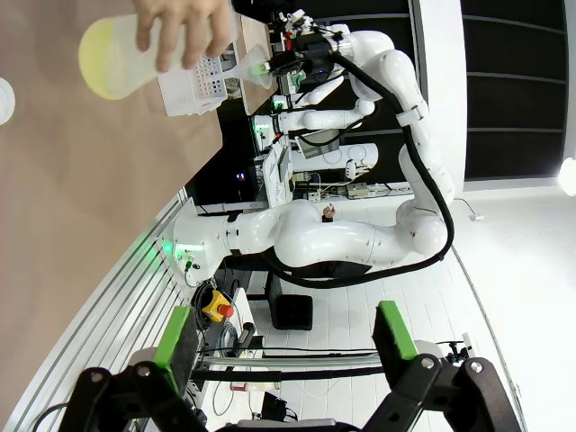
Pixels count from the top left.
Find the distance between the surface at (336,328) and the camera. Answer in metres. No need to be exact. Looks like 2.9m.
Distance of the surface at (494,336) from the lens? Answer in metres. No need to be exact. Around 2.4m.
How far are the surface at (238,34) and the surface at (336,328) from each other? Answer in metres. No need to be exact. Roughly 2.5m.
